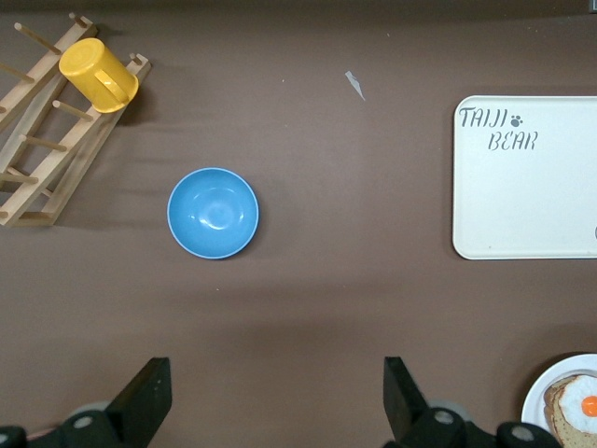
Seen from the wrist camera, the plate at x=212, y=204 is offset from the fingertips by 13.0 centimeters left.
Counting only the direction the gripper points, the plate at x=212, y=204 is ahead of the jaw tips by 40.8 centimeters.
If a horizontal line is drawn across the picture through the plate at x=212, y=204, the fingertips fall below it.
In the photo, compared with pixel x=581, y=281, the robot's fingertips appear lower.
